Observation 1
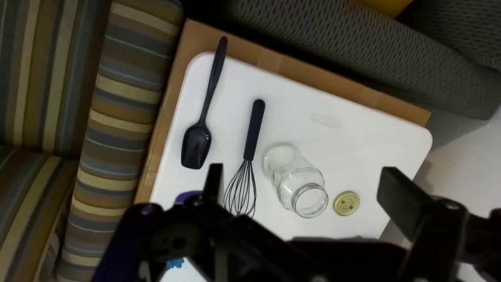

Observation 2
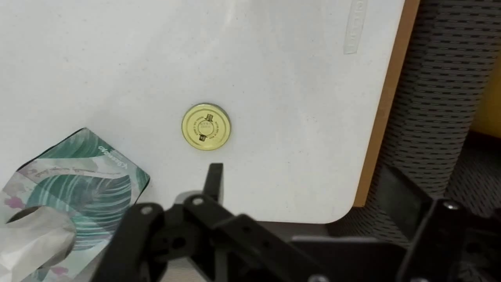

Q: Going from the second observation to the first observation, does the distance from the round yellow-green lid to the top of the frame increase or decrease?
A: Increase
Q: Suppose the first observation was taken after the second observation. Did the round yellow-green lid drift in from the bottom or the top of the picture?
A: The top
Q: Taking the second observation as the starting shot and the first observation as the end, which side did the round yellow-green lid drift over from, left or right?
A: Left
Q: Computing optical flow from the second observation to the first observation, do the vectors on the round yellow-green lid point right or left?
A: Right
